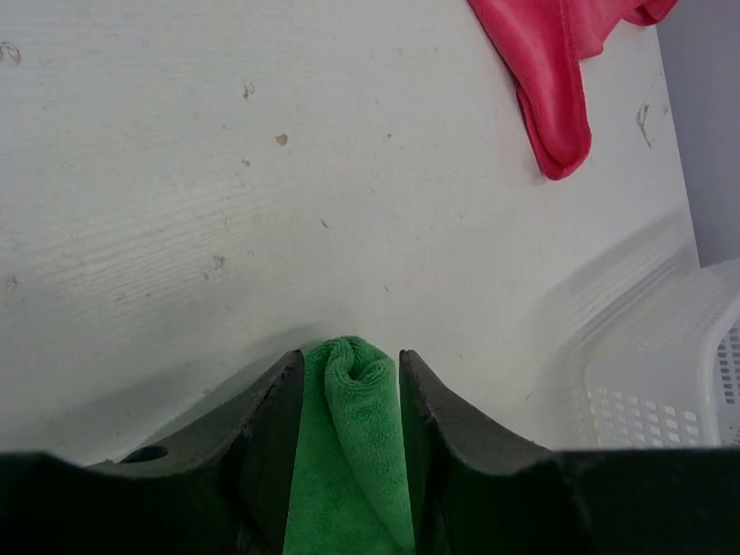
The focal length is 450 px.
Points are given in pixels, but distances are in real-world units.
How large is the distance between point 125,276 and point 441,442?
0.516ft

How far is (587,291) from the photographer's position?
15.86 inches

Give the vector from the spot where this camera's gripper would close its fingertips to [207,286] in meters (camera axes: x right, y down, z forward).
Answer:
(-0.068, -0.022, 0.053)

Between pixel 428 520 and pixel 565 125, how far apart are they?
1.125 ft

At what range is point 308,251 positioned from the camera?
23.3 cm

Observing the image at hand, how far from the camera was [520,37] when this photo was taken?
33.0 cm

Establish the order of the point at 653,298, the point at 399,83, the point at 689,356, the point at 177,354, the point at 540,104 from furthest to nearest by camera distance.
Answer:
the point at 653,298 > the point at 540,104 > the point at 689,356 > the point at 399,83 > the point at 177,354

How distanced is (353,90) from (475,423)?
220 millimetres

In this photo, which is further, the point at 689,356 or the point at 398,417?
the point at 689,356

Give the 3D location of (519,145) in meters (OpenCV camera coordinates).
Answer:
(0.111, -0.106, 0.350)

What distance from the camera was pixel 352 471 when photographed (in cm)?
22.1

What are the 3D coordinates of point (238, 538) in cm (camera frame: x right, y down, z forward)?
(-2.2, 4.1, 7.1)

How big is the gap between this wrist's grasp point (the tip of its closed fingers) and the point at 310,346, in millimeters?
87

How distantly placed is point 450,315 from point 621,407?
0.176 meters

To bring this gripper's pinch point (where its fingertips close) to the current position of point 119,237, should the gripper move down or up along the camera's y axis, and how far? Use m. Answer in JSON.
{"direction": "up", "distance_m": 0.042}

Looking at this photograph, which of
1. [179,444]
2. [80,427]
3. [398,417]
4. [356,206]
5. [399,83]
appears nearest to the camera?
[179,444]

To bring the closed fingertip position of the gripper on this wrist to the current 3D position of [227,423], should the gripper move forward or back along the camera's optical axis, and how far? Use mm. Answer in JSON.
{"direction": "back", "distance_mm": 62}

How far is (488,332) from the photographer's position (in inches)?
12.46

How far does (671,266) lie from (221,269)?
520 mm

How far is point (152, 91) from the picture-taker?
0.191 metres

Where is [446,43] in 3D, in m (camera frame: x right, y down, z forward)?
(0.047, -0.162, 0.306)

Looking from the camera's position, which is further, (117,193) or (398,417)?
(398,417)

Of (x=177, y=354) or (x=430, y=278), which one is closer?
(x=177, y=354)

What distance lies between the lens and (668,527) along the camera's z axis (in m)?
0.030

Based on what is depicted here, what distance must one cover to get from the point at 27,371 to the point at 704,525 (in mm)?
199

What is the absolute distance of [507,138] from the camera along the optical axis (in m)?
0.341

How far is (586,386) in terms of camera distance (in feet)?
1.274
